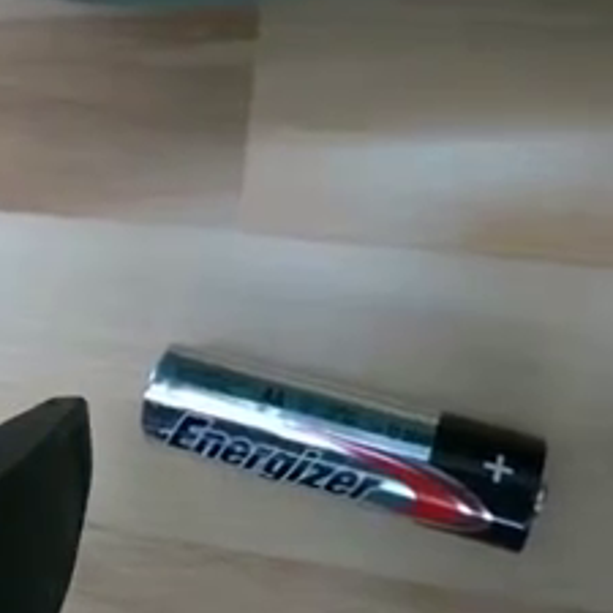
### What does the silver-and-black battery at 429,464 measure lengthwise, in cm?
4.7

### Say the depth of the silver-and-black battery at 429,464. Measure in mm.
98

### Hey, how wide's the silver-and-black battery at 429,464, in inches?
0.5

